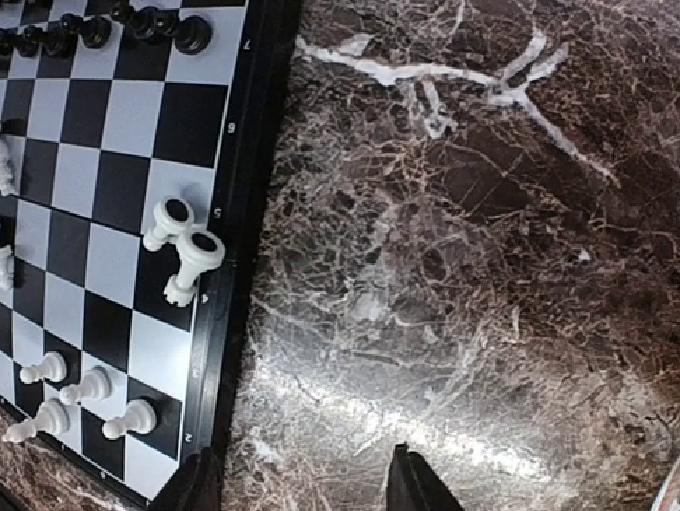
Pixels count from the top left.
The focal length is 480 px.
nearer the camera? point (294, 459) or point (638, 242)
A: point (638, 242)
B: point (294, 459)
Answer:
A
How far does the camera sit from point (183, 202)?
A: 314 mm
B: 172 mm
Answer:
B
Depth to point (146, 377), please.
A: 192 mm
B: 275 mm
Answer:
A
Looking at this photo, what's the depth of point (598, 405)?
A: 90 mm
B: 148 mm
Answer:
B
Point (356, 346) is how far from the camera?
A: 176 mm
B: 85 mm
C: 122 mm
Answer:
A
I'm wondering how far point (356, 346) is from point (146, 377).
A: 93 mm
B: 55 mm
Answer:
A
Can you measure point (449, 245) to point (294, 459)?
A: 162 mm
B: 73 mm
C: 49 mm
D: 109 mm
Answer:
D
